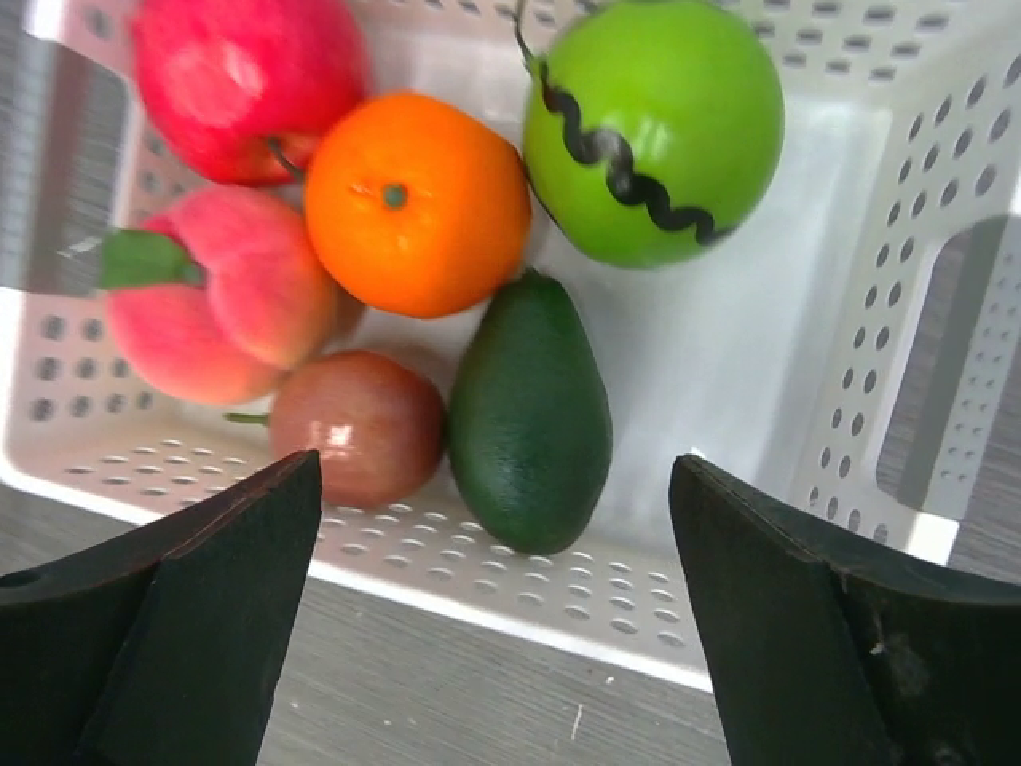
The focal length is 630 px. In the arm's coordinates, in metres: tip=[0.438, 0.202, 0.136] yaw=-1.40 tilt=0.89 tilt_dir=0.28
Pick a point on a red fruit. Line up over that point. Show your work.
Red fruit: pixel (235, 75)
Going straight down, the gripper lands at: (518, 446)
Error right in the image: about -0.085 m
Error up in the image: about 0.116 m
Image right, in the arm's axes = (cos(yaw), sin(yaw)) = (cos(-1.40), sin(-1.40)) = (0.170, -0.985)
Image up, in the arm's axes = (-sin(yaw), cos(yaw)) = (0.985, 0.170)
Move = error right * image right + error up * image up = -0.085 * (0.170, -0.985) + 0.116 * (0.985, 0.170) = (0.100, 0.103) m
New position = tip + move = (0.438, 0.202) + (0.100, 0.103) = (0.538, 0.305) m
Length of the move = sqrt(0.100^2 + 0.103^2) = 0.144 m
Lined up before moving (within 0.02 m)? 0.144 >= 0.02, so no
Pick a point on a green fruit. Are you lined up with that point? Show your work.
Green fruit: pixel (530, 431)
Going straight down, the gripper lands at: (518, 446)
Error right in the image: about 0.004 m
Error up in the image: about 0.004 m
Image right, in the arm's axes = (cos(yaw), sin(yaw)) = (cos(-1.40), sin(-1.40)) = (0.170, -0.985)
Image up, in the arm's axes = (-sin(yaw), cos(yaw)) = (0.985, 0.170)
Move = error right * image right + error up * image up = 0.004 * (0.170, -0.985) + 0.004 * (0.985, 0.170) = (0.005, -0.003) m
New position = tip + move = (0.438, 0.202) + (0.005, -0.003) = (0.443, 0.199) m
Length of the move = sqrt(0.005^2 + (-0.003)^2) = 0.006 m
Lined up (within 0.02 m)? 0.006 < 0.02, so yes
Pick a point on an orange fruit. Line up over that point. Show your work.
Orange fruit: pixel (417, 192)
Going straight down, the gripper lands at: (518, 446)
Error right in the image: about -0.028 m
Error up in the image: about 0.078 m
Image right, in the arm's axes = (cos(yaw), sin(yaw)) = (cos(-1.40), sin(-1.40)) = (0.170, -0.985)
Image up, in the arm's axes = (-sin(yaw), cos(yaw)) = (0.985, 0.170)
Move = error right * image right + error up * image up = -0.028 * (0.170, -0.985) + 0.078 * (0.985, 0.170) = (0.072, 0.041) m
New position = tip + move = (0.438, 0.202) + (0.072, 0.041) = (0.510, 0.243) m
Length of the move = sqrt(0.072^2 + 0.041^2) = 0.083 m
Lined up before moving (within 0.02 m)? 0.083 >= 0.02, so no
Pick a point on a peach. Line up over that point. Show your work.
Peach: pixel (214, 339)
Going straight down, the gripper lands at: (518, 446)
Error right in the image: about -0.100 m
Error up in the image: about 0.036 m
Image right, in the arm's axes = (cos(yaw), sin(yaw)) = (cos(-1.40), sin(-1.40)) = (0.170, -0.985)
Image up, in the arm's axes = (-sin(yaw), cos(yaw)) = (0.985, 0.170)
Move = error right * image right + error up * image up = -0.100 * (0.170, -0.985) + 0.036 * (0.985, 0.170) = (0.018, 0.105) m
New position = tip + move = (0.438, 0.202) + (0.018, 0.105) = (0.456, 0.307) m
Length of the move = sqrt(0.018^2 + 0.105^2) = 0.107 m
Lined up before moving (within 0.02 m)? 0.107 >= 0.02, so no
